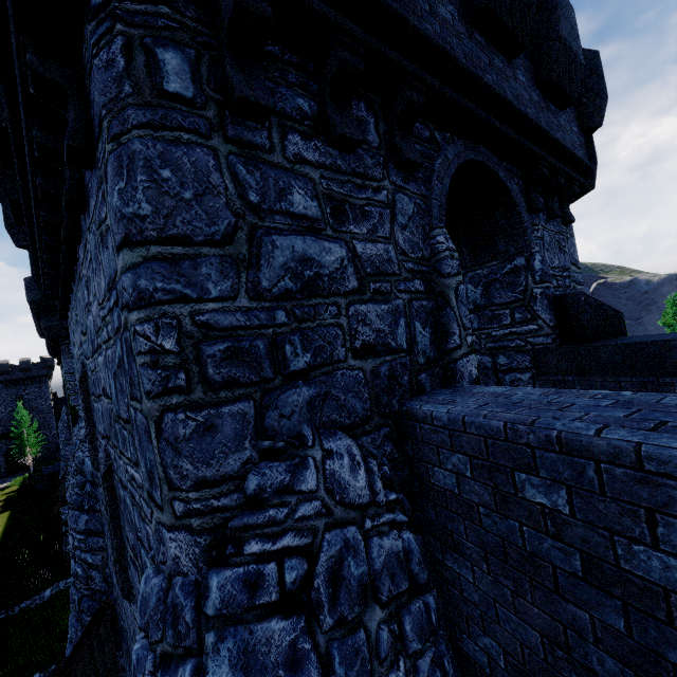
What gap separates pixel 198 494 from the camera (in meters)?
2.26

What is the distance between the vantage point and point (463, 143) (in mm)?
4969

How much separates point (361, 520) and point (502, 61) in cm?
676

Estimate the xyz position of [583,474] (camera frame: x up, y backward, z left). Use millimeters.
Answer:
(-757, -1886, -1364)

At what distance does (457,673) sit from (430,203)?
485cm

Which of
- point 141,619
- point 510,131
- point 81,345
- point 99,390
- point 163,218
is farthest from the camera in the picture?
point 81,345

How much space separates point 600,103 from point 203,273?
33.9 ft

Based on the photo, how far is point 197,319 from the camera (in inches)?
92.1

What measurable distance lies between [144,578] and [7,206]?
28.7ft

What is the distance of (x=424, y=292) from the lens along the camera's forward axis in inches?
159

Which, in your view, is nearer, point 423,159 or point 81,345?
point 423,159

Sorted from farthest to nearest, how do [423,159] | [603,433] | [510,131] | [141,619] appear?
[510,131] > [423,159] > [141,619] > [603,433]

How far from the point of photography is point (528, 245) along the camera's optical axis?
623 centimetres

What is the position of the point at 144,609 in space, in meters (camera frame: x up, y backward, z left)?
(-2.08, -2.59, 1.49)

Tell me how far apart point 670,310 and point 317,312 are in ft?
156

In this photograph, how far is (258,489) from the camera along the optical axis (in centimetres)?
236

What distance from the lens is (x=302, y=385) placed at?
2773 millimetres

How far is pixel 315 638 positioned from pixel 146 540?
196 centimetres

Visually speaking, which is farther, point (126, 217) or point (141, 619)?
point (141, 619)

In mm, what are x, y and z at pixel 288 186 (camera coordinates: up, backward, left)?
(1316, -2936, 436)

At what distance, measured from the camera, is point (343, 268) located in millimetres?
3232

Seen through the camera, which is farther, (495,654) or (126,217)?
(495,654)

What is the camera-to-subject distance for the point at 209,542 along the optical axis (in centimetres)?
227
